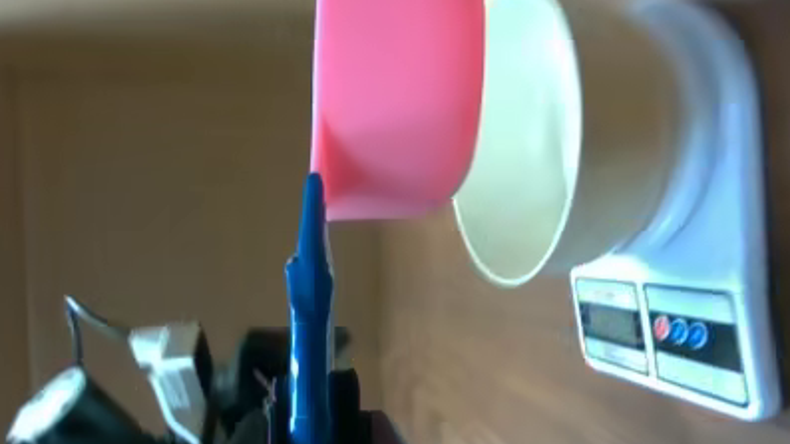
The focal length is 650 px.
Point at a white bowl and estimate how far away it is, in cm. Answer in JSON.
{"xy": [530, 128], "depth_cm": 43.0}
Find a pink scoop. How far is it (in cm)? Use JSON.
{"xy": [391, 68], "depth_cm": 13.1}
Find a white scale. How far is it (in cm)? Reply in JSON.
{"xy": [689, 327], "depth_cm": 33.1}
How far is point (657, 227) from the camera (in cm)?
32.6
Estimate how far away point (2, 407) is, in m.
1.073
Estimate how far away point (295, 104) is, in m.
1.127
